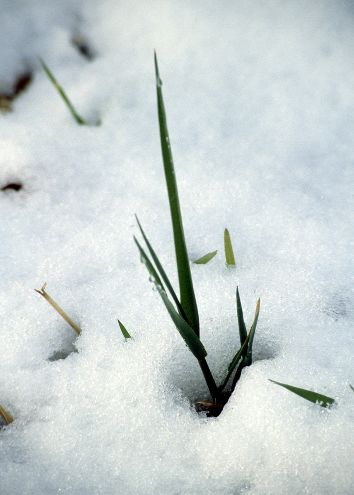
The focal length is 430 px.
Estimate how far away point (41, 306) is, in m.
0.219
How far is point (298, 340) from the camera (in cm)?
18.8
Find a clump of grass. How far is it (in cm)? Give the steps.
Location: (186, 285)
Opposite edges: (156, 57), (221, 411)
Apparent span = sqrt((221 - 156)^2 + (411 - 57)^2) = 360 px
Real span: about 12.3 cm
Depth = focal length * real span / apparent span = 430 * 12.3 / 360 = 14.7 cm
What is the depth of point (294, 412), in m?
0.165
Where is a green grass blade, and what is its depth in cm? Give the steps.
Location: (176, 216)
Opposite edges: (155, 54), (198, 335)
Apparent span = sqrt((198 - 155)^2 + (335 - 54)^2) = 284 px
Real span: about 9.2 cm
Depth = focal length * real span / apparent span = 430 * 9.2 / 284 = 13.9 cm
